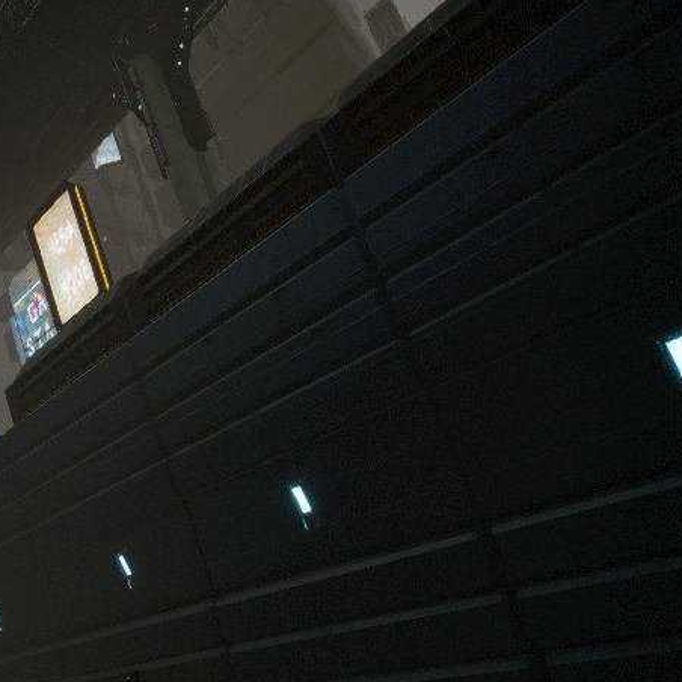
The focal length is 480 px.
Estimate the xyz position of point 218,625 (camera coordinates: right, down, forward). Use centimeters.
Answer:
(-254, 588, 933)

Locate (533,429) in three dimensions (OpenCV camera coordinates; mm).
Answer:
(2742, 1282, 6787)

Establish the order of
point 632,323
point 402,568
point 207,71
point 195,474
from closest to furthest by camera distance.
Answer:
point 632,323
point 402,568
point 195,474
point 207,71

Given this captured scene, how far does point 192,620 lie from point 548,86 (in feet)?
37.0

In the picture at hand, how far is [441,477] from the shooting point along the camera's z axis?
7.39 metres

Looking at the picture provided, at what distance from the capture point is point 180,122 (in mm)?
15521

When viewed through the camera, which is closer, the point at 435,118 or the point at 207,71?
the point at 435,118

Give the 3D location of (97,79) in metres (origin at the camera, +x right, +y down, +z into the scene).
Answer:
(-8.34, -8.81, 17.67)

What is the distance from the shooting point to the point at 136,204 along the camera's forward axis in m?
35.5

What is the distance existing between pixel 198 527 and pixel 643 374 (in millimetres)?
8587

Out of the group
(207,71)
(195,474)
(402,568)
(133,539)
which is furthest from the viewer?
(207,71)

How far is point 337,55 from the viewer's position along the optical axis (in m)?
21.3

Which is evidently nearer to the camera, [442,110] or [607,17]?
[607,17]

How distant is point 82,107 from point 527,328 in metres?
18.1

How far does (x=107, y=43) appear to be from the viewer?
56.0 ft

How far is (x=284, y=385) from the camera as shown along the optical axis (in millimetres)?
8685

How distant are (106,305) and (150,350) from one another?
2401mm

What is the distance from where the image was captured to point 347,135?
883 centimetres

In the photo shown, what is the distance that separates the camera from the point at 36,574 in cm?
1278

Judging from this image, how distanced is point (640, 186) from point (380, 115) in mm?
4229

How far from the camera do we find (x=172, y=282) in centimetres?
1084

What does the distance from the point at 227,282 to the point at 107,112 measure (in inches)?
552

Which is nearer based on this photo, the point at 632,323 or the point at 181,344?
the point at 632,323
